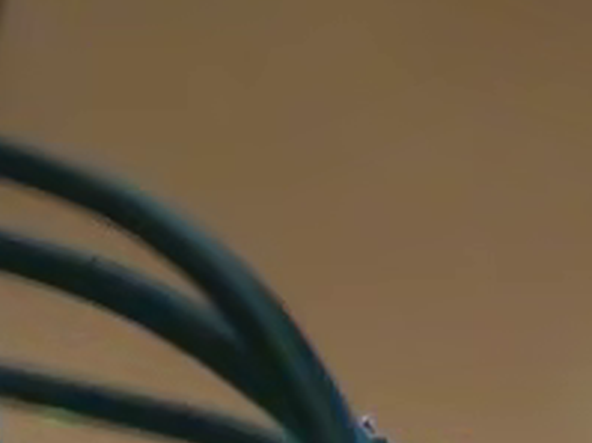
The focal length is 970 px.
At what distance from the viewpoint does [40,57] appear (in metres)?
0.94

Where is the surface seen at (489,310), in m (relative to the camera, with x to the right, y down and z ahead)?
(0.191, 0.087, 0.932)

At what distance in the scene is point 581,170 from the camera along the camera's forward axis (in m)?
0.92

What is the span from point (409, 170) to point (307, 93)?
4.75 inches

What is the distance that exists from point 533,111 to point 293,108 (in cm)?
23.2

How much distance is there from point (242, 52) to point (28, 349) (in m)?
0.34

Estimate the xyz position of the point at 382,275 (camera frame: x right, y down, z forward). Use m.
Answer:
(0.086, 0.051, 0.935)

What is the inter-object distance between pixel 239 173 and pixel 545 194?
295 millimetres

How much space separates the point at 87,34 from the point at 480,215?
40.3cm

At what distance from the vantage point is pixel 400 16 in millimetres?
921

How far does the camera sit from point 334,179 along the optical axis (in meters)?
0.93

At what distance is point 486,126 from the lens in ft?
3.02

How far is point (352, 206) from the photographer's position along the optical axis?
932 mm

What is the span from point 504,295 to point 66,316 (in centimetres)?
41.0

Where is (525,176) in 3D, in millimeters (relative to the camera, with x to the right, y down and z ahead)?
(225, -44, 922)

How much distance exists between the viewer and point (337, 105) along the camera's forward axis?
36.54 inches

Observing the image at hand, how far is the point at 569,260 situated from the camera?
92.4 cm

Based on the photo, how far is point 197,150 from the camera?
3.072 feet
